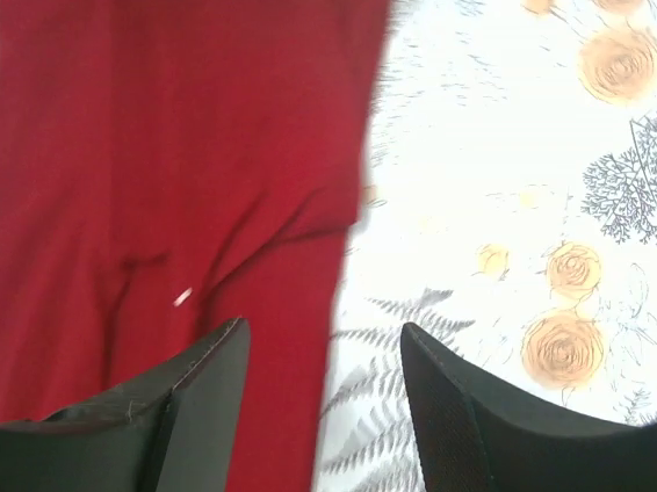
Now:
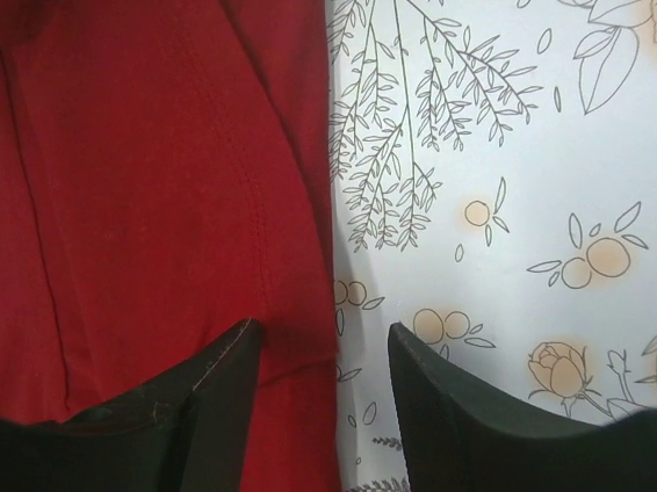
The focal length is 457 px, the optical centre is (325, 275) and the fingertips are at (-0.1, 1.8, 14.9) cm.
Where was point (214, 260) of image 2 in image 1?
[277, 147]
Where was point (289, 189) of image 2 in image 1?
[345, 110]
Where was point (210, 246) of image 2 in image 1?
[277, 137]
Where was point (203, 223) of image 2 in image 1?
[276, 120]
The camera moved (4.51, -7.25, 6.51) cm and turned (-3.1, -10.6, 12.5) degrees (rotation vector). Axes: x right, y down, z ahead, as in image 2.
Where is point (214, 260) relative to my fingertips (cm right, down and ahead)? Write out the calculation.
In image 1: (277, 147)
Lens distortion: small
Corrected for the turn = (277, 147) rotated by (3.1, 10.6, -12.5) degrees = (332, 126)
Parallax in y = 126 − 260 = -134 px
Pixels from centre = 126 − 275 = -149 px
Depth = (focal length × move down − pixels from centre × move ahead) / parallax = (457 × (-7.25) − (-149) × 6.51) / (-134) = (-3313.25 − (-969.99)) / (-134) = -2343.26 / (-134) = 17.5 cm
Right of the camera = (x − centre x) × depth / focal length = (214 − 325) × 17.5 / 457 = -4.3 cm
Down from the camera = (y − centre y) × depth / focal length = (260 − 275) × 17.5 / 457 = -0.6 cm
From the fingertips = (right, down, depth) − fingertips = (-4.3, -0.6, 17.5) − (-0.1, 1.8, 14.9) = (-4.2, -2.4, 2.6) cm
Is that point where the fingertips would close? no
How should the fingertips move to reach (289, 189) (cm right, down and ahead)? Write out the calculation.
In image 1: (345, 110)
Lens distortion: small
Corrected for the turn = (345, 110) rotated by (3.1, 10.6, -12.5) degrees = (391, 68)
Parallax in y = 68 − 189 = -121 px
Pixels from centre = 68 − 275 = -207 px
Depth = (focal length × move down − pixels from centre × move ahead) / parallax = (457 × (-7.25) − (-207) × 6.51) / (-121) = (-3313.25 − (-1347.57)) / (-121) = -1965.68 / (-121) = 16.2 cm
Right of the camera = (x − centre x) × depth / focal length = (289 − 325) × 16.2 / 457 = -1.3 cm
Down from the camera = (y − centre y) × depth / focal length = (189 − 275) × 16.2 / 457 = -3.0 cm
From the fingertips = (right, down, depth) − fingertips = (-1.3, -3.0, 16.2) − (-0.1, 1.8, 14.9) = (-1.2, -4.8, 1.3) cm
Is that point where the fingertips would close? no
